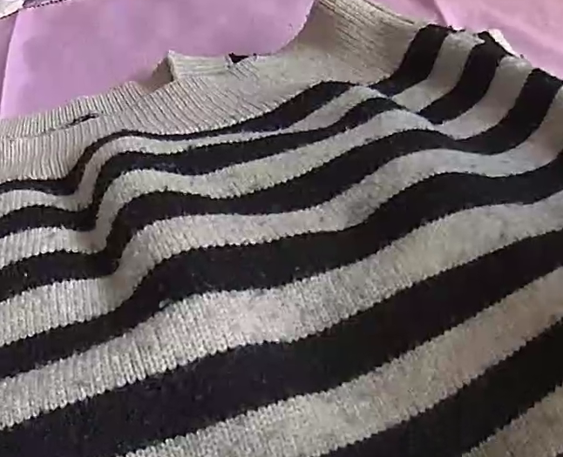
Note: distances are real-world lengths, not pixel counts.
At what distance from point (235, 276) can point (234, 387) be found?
0.03 metres

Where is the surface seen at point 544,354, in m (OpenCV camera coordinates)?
(0.068, 0.029, 0.124)

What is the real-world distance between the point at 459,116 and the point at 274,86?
8.1cm

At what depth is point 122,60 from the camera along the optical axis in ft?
0.93

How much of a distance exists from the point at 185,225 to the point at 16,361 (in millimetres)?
55

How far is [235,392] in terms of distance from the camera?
0.365 feet

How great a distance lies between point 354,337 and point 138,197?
7.1cm

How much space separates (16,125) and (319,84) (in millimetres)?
156

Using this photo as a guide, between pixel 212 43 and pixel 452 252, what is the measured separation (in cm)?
19.9

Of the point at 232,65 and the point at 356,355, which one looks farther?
the point at 232,65

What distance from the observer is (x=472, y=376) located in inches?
4.72

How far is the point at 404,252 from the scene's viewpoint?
140 millimetres

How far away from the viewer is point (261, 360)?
11.7 centimetres

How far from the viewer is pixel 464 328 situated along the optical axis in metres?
0.13

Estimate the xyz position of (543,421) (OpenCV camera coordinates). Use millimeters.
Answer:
(64, 43, 112)

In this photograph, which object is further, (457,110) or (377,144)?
(457,110)

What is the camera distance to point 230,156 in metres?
0.17

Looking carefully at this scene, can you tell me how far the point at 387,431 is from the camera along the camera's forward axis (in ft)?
0.36

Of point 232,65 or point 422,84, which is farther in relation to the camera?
point 232,65

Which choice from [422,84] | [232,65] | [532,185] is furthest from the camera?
[232,65]

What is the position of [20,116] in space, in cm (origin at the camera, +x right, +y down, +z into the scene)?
(-13.8, -6.6, 26.3)

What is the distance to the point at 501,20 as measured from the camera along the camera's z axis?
11.93 inches

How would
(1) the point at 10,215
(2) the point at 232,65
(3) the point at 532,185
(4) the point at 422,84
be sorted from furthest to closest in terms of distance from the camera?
(2) the point at 232,65
(4) the point at 422,84
(3) the point at 532,185
(1) the point at 10,215
